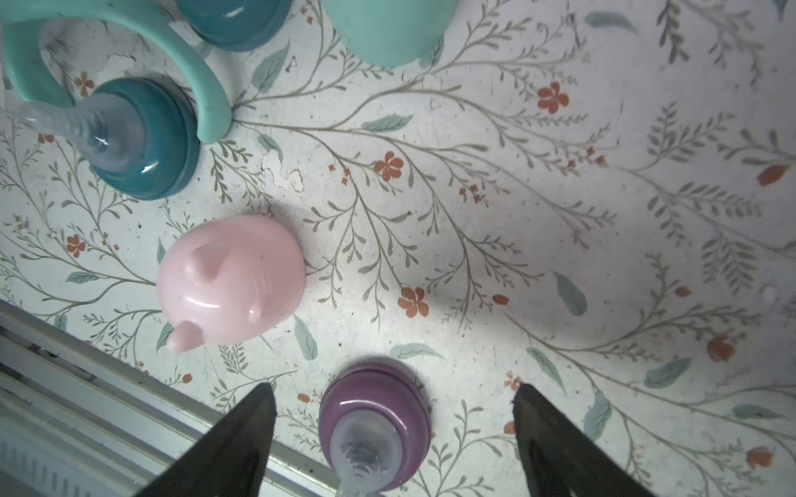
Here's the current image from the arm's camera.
The end effector points straight at the bottle @ 131,126 after shifting 14.8 cm to the left and 7.3 cm up.
The approach depth from the fingertips to the bottle @ 131,126 is about 10.1 cm.
